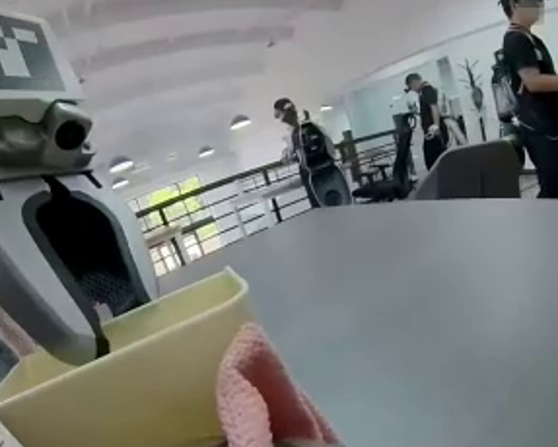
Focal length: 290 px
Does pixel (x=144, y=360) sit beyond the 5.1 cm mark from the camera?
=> Yes.
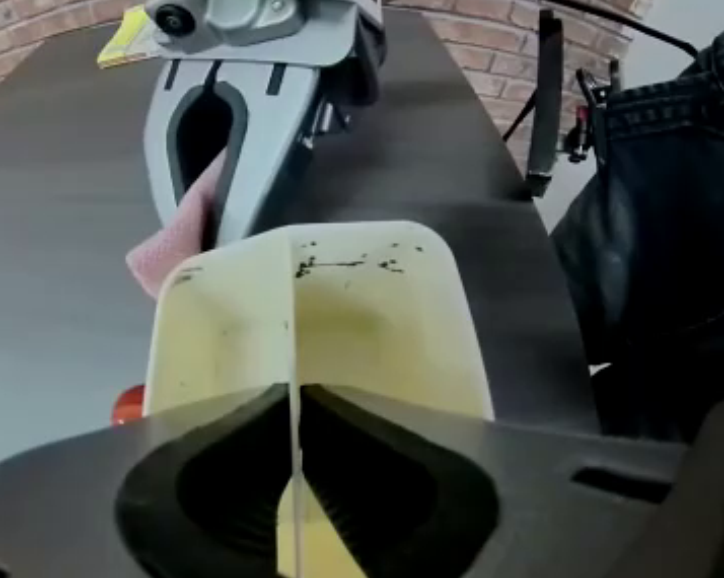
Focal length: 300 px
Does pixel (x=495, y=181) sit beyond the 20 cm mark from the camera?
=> Yes.
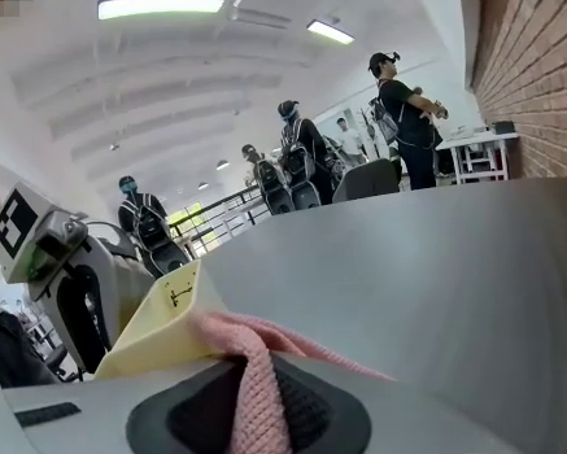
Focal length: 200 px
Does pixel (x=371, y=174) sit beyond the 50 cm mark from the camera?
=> Yes.
